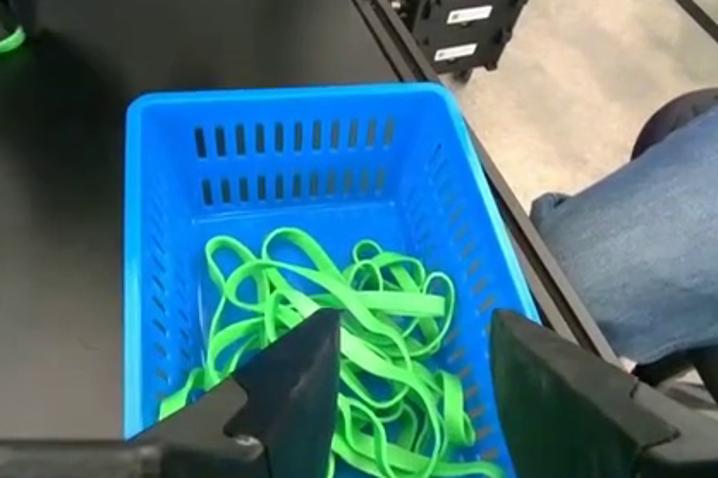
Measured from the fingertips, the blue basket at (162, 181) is 0.117 m away.
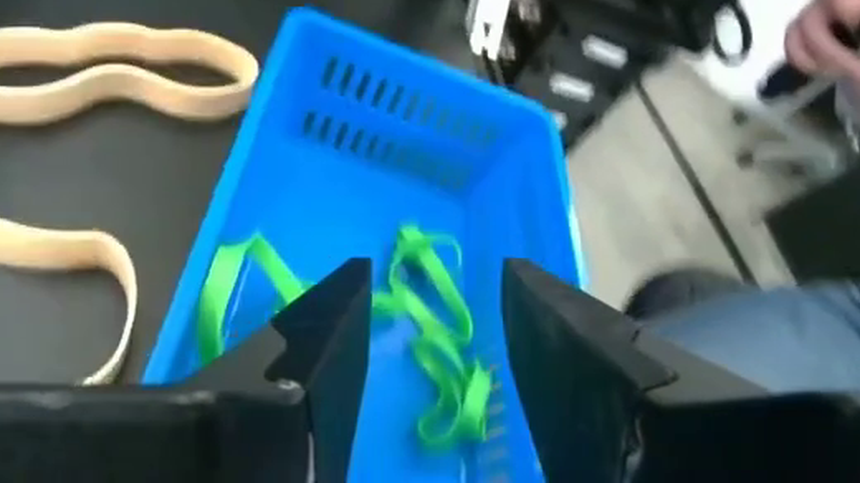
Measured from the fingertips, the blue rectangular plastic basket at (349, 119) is 0.126 m away.
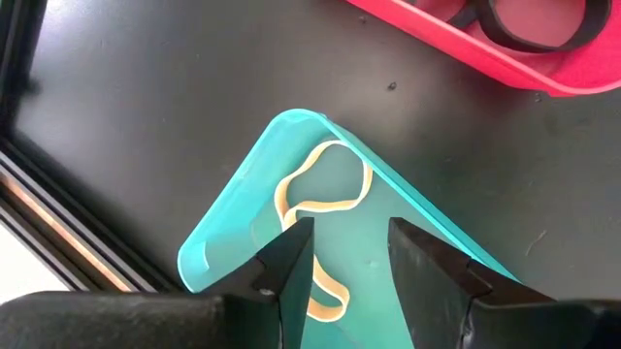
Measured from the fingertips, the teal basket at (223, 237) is 0.126 m away.
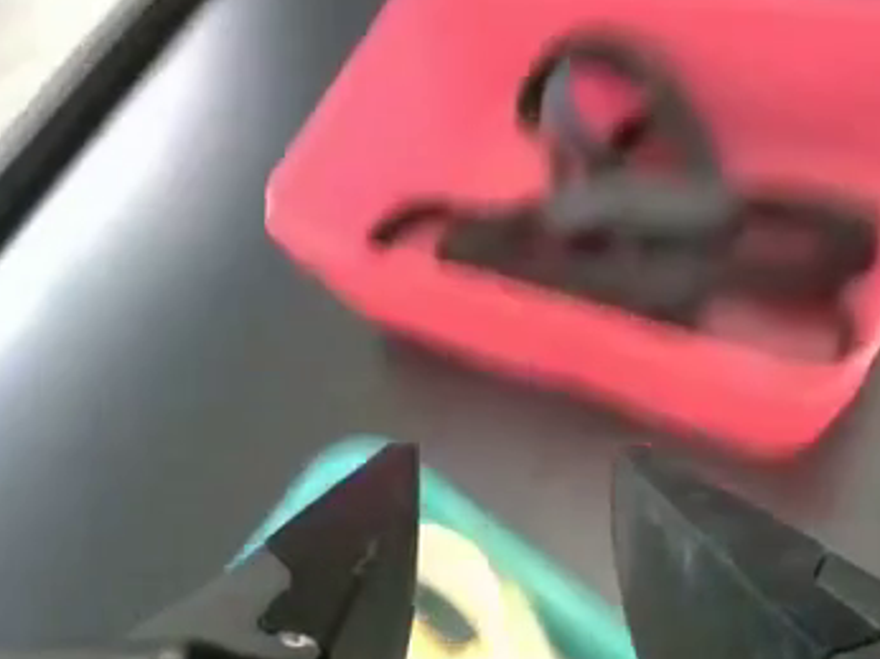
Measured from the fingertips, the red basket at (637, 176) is 0.187 m away.
